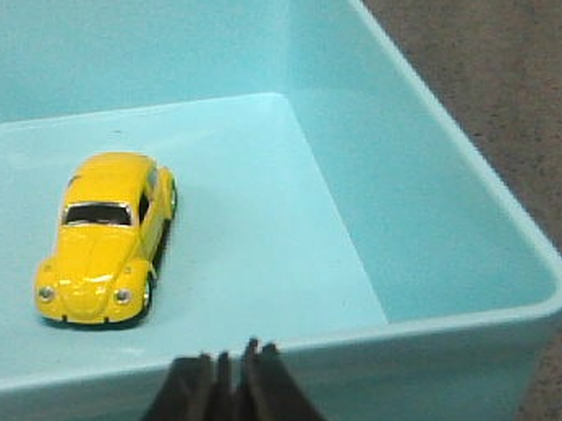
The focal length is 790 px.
- On a centred gripper, which side is a bumper pad against the yellow beetle least needed, right or left?
- right
- If the yellow beetle were nudged away from the picture's centre line, which way would it travel, right or left?
- left
